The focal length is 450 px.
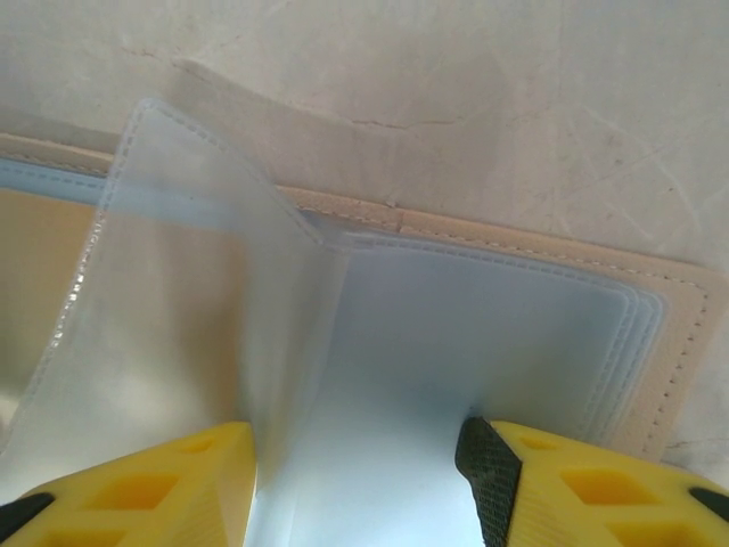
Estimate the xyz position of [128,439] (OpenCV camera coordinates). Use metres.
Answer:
(-0.050, 0.035, 0.096)

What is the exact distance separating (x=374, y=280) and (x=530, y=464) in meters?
0.040

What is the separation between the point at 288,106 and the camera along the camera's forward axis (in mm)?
77

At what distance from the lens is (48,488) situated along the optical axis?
6.5cm

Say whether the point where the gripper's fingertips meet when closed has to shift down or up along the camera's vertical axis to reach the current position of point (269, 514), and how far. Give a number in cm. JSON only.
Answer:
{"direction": "down", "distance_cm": 1.8}

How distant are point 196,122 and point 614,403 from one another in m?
0.097

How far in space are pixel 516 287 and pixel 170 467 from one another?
67mm

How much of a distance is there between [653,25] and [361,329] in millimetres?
69

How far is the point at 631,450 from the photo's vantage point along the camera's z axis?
0.301 feet

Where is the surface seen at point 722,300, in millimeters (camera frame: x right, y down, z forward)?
(66, 5, 80)

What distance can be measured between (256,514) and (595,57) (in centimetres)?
11.0

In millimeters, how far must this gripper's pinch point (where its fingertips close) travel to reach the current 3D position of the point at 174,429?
41

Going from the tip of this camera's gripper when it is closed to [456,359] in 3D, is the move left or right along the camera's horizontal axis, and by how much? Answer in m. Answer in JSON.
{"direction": "right", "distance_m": 0.018}

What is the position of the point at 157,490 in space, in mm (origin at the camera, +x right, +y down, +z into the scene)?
(-32, 34, 70)

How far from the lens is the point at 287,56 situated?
0.074 metres

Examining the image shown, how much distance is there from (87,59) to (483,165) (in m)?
0.072

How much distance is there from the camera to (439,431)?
91mm

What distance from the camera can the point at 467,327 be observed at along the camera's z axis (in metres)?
0.086

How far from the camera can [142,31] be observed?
0.247ft

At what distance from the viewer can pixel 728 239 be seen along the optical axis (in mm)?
77

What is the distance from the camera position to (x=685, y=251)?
0.078m

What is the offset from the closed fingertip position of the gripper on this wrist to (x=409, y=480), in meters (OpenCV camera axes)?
(0.009, 0.009, 0.002)

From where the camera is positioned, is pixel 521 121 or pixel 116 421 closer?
pixel 521 121
